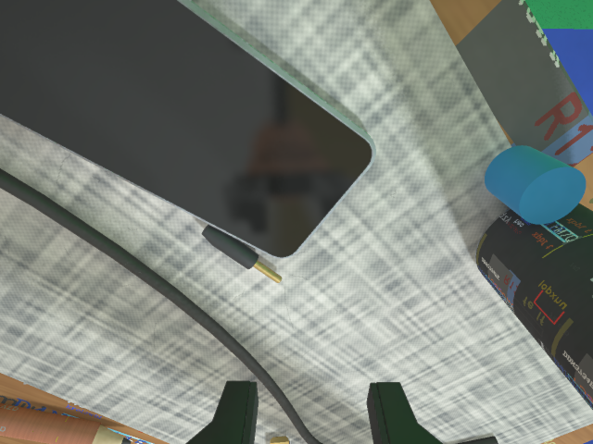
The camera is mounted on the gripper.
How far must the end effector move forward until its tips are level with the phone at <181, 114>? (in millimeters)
~55 mm.
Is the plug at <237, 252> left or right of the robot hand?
Left.
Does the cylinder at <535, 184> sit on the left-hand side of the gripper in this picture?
Nope.
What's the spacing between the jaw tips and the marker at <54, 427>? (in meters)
~0.206 m.
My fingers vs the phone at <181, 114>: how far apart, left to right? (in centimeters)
4.8 cm to the left.
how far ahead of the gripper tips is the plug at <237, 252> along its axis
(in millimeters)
~55 mm.
